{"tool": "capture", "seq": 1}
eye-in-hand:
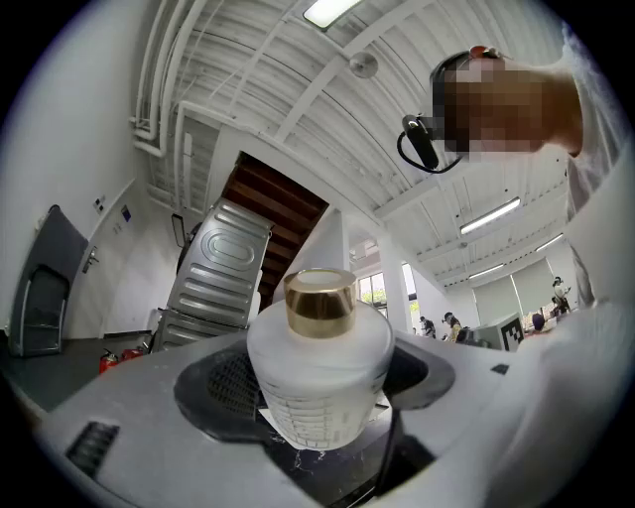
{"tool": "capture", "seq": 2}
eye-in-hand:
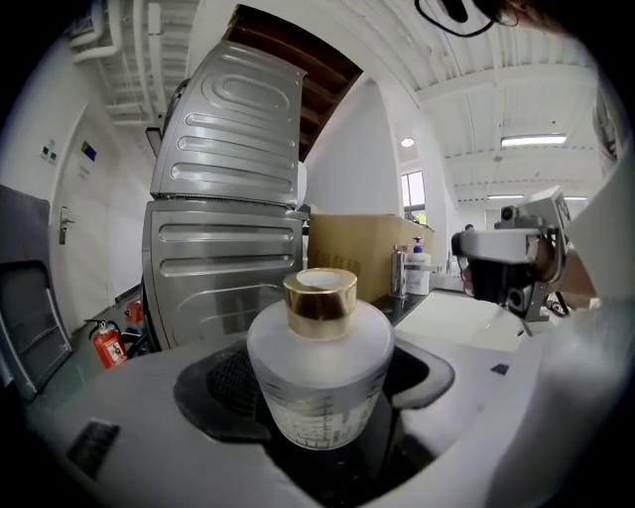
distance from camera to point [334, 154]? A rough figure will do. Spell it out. One hundred forty-two centimetres
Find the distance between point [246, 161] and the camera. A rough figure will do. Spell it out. Forty-one centimetres
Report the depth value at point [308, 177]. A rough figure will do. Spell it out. One hundred eighty-three centimetres
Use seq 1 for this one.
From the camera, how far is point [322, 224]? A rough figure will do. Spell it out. Two hundred twenty-one centimetres
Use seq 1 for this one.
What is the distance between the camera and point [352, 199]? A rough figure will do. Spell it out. One hundred eighty-one centimetres
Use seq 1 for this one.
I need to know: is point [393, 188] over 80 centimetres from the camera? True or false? True
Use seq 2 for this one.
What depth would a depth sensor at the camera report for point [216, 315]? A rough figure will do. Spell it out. Thirty-eight centimetres
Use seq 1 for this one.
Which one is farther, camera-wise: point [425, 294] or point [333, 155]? Point [425, 294]
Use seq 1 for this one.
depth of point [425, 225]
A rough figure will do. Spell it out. Two hundred thirty-three centimetres
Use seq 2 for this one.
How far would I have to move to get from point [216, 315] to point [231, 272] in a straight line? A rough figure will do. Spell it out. Fourteen centimetres
